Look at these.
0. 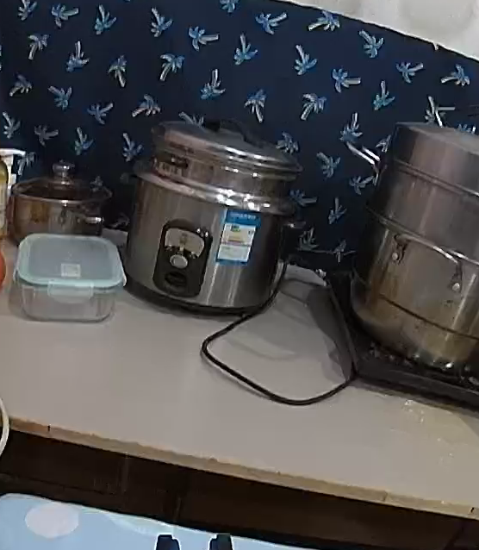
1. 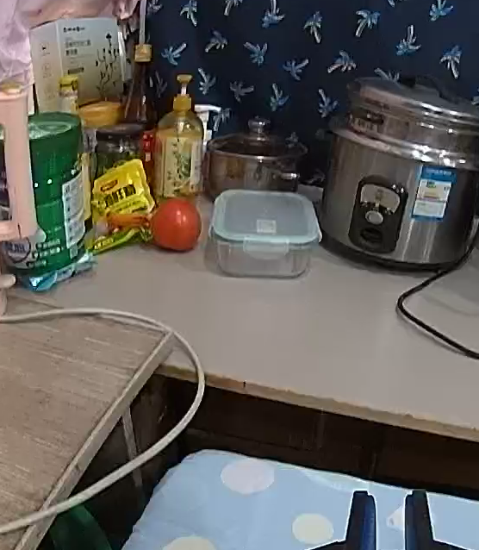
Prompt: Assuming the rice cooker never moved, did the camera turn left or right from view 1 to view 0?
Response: right

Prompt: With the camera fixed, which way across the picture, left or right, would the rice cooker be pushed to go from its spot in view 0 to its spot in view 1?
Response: right

